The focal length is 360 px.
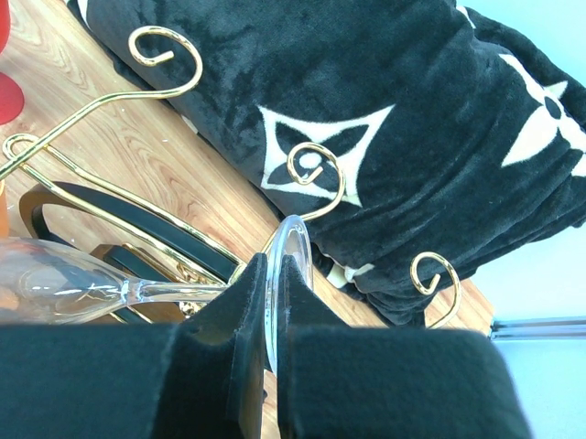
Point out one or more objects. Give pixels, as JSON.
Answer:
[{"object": "wine glass rack", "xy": [119, 217]}]

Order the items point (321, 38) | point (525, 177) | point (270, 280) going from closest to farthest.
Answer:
1. point (270, 280)
2. point (321, 38)
3. point (525, 177)

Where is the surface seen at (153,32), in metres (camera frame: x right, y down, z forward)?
(-0.088, -0.119, 0.228)

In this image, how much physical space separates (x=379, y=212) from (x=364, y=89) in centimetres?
12.8

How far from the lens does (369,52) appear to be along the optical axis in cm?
32.4

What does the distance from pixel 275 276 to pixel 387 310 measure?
1.507 feet

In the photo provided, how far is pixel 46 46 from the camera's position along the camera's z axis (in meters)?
0.44

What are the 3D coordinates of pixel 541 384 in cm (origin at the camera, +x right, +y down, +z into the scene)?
(45.6, 30.4, 64.0)

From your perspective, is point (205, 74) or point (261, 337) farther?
point (205, 74)

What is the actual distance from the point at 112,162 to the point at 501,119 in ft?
1.44

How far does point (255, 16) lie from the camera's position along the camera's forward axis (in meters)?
0.33

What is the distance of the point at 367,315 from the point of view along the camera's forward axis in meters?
0.57

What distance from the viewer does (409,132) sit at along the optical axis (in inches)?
13.40

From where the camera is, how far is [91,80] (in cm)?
45.5

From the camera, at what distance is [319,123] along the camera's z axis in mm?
353

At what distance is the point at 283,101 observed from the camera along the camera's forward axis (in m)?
0.35

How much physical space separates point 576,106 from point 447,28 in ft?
0.69

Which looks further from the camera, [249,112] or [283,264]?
[249,112]
